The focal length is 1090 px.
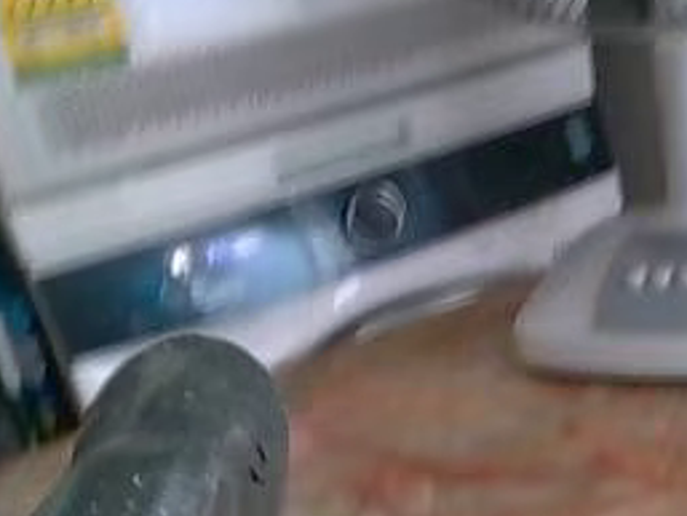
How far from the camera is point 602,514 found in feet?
1.797

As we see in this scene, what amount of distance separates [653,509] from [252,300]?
1.485ft

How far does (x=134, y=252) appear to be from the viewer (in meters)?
0.884

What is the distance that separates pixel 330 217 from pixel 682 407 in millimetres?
385

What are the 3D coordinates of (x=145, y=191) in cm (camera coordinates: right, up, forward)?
(-15.0, 5.0, 87.7)

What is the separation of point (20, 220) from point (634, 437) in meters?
0.497

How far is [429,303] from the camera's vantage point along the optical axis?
961mm

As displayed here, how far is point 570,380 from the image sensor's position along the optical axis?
689 mm

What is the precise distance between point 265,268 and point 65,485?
839 mm

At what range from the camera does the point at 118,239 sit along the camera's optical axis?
2.884 ft

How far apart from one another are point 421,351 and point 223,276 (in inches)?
8.01

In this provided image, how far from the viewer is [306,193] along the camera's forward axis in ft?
2.993

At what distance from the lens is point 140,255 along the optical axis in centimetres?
88.5

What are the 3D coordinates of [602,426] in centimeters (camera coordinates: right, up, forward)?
(15.4, -10.0, 62.7)

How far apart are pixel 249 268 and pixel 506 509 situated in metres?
0.395

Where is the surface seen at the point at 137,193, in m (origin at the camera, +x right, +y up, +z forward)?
(-0.156, 0.048, 0.875)

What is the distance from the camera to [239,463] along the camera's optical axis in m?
0.084

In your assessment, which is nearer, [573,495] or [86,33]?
[573,495]

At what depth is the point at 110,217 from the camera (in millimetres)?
875

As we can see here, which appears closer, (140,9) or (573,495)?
(573,495)
